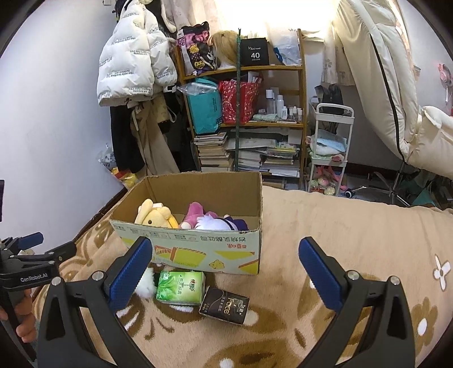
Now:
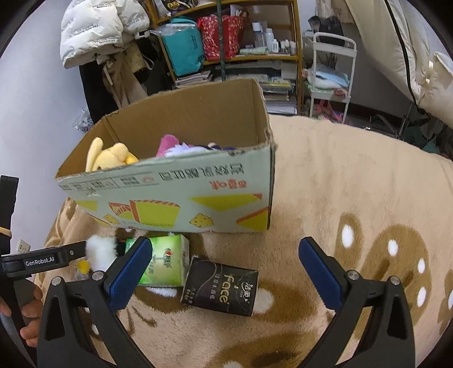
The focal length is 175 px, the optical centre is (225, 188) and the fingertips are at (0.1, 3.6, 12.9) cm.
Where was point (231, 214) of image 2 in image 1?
[236, 262]
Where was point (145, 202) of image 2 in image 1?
[184, 249]
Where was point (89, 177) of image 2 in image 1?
[149, 228]
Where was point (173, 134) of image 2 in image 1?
[199, 202]
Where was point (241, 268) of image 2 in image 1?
[239, 295]
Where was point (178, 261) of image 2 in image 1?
[199, 287]
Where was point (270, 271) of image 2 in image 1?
[257, 300]
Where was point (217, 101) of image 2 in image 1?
[233, 185]
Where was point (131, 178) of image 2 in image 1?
[182, 236]
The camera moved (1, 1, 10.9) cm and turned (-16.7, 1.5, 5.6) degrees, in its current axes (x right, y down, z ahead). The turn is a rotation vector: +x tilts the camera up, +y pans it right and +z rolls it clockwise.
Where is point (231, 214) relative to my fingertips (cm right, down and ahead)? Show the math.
Match in image 1: (236, 262)
Lens distortion: small
Corrected for the turn = (236, 262) rotated by (16.7, -1.5, -5.6) degrees = (235, 206)
Shift in y = 206 - 214 = -8 px, too small to triangulate
Depth by eye ≈ 15.0 cm
Right of the camera = (x - centre x) · depth / focal length = (231 - 225) · 15.0 / 175 = 0.5 cm
Down from the camera = (y - centre y) · depth / focal length = (214 - 188) · 15.0 / 175 = 2.2 cm
From the fingertips = (right, down, depth) - fingertips = (0.5, 2.2, 15.0) - (0.1, 3.6, 12.9) = (0.4, -1.4, 2.1) cm
Between the fingers? no
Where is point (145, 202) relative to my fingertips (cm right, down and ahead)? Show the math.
Match in image 1: (184, 249)
Lens distortion: small
Corrected for the turn = (184, 249) rotated by (16.7, -1.5, -5.6) degrees = (185, 200)
Shift in x = 185 - 145 = 40 px
Pixels from centre = 185 - 225 = -40 px
Depth = (focal length · move right - pixels from centre · move ahead) / shift = (175 · 1 - (-40) · 10.9) / 40 = (175 - (-436)) / 40 = 611 / 40 = 15.3 cm
Right of the camera ≈ -7.5 cm
Down from the camera ≈ 1.4 cm
From the fingertips = (right, down, depth) - fingertips = (-7.5, 1.4, 15.3) - (0.1, 3.6, 12.9) = (-7.6, -2.2, 2.4) cm
Between the fingers? no
